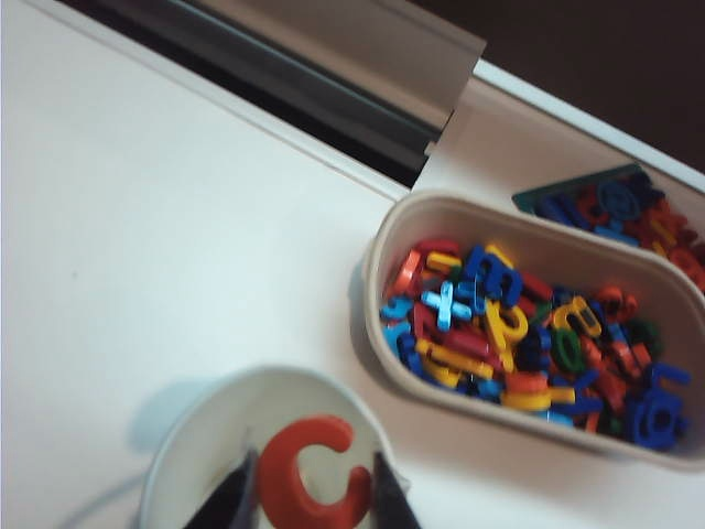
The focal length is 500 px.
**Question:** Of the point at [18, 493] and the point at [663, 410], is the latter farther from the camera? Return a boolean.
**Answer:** True

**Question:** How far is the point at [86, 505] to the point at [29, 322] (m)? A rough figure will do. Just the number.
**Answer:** 0.09

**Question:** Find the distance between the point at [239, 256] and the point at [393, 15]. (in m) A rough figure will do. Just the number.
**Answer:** 0.20

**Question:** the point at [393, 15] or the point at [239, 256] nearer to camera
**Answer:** point at [239, 256]

